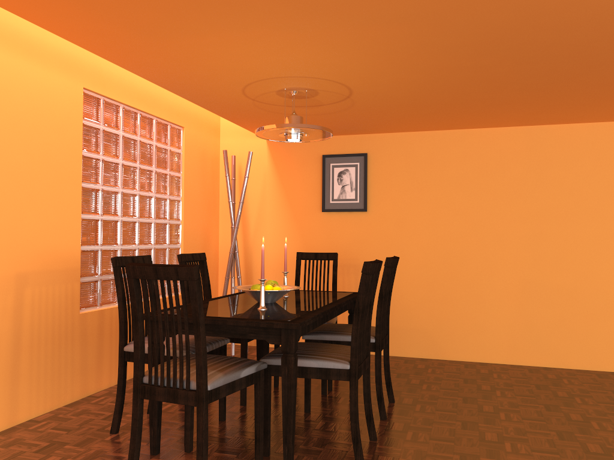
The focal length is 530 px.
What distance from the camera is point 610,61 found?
2444 mm

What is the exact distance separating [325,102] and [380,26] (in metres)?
1.17

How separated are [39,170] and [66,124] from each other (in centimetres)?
32

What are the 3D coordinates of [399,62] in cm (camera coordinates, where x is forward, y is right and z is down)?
(248, 43, -78)

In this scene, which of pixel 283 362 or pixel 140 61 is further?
pixel 140 61

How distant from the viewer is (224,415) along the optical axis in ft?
8.47

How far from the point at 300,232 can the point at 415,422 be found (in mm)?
2030

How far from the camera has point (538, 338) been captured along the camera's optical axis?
3763 mm

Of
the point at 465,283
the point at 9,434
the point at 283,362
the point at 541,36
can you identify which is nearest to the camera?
the point at 283,362

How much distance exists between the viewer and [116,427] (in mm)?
2396

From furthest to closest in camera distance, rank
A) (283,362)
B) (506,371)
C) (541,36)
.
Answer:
(506,371) > (541,36) > (283,362)

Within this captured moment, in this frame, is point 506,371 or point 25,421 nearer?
point 25,421

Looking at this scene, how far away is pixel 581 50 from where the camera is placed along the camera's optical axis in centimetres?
230

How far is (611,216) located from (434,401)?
1.87 meters

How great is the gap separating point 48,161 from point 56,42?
621 millimetres

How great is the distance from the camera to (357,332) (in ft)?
6.88

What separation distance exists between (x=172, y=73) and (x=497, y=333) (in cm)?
282

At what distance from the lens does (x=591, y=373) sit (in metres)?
3.58

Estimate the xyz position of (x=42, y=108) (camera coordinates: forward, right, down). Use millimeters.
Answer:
(2652, -1318, -606)

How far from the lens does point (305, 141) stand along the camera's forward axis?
3149mm

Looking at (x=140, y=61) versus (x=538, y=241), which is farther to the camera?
(x=538, y=241)

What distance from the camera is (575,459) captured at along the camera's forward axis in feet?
7.08

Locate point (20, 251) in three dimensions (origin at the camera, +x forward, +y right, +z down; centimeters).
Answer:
(252, -136, 10)
